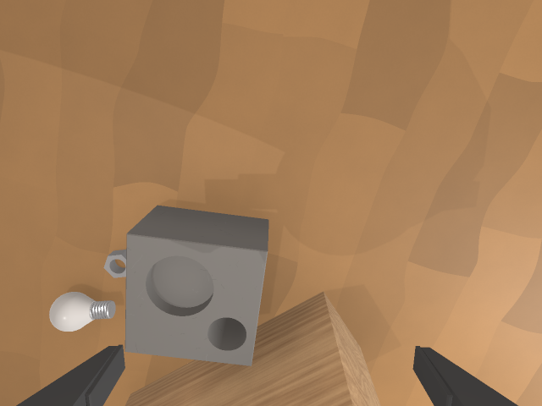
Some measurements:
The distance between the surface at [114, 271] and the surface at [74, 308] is 3 centimeters.
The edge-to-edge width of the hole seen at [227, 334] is 2 centimeters.
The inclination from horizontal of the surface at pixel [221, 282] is 0 degrees.
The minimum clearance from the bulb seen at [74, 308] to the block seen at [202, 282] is 2 centimeters.
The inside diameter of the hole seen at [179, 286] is 4 centimeters.
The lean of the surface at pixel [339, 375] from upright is 0 degrees.
